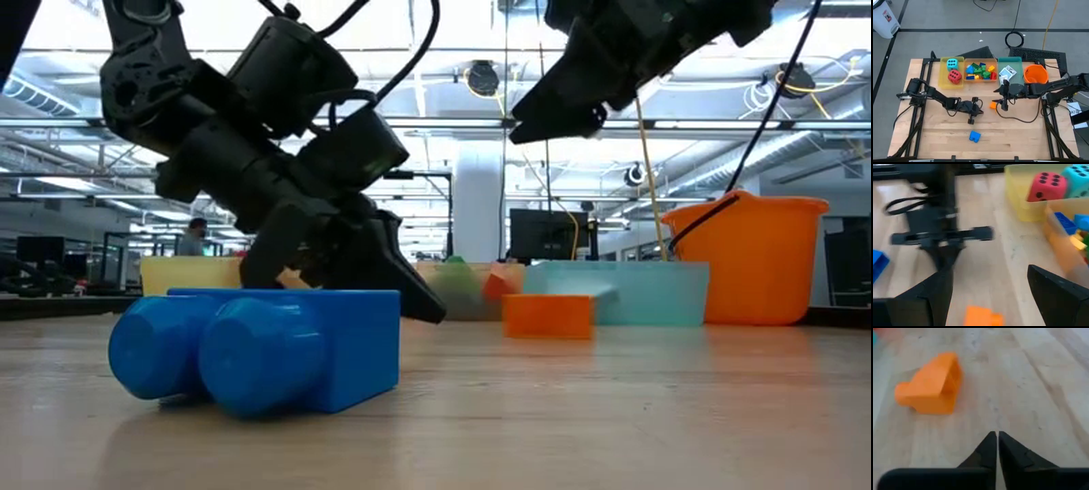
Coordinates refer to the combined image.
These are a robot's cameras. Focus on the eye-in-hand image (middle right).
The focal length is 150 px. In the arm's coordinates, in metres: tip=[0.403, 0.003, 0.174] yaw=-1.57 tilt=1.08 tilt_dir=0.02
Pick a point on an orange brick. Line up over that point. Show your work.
Orange brick: pixel (984, 316)
Where the gripper would land: (989, 322)
Error right in the picture ≈ -0.008 m
Error up in the picture ≈ 0.009 m
Picture right, in the arm's axes = (cos(yaw), sin(yaw)) = (cos(-1.57), sin(-1.57)) = (0.001, -1.000)
Picture up, in the arm's axes = (-sin(yaw), cos(yaw)) = (1.000, 0.001)
Move = error right × picture right + error up × picture up = -0.008 × (0.001, -1.000) + 0.009 × (1.000, 0.001) = (0.009, 0.008) m
Target = tip + move = (0.403, 0.003) + (0.009, 0.008) = (0.412, 0.011) m
Length of the move = √(0.009² + 0.008²) = 0.012 m
Lined up already (within 0.02 m)? 0.012 < 0.02, so yes
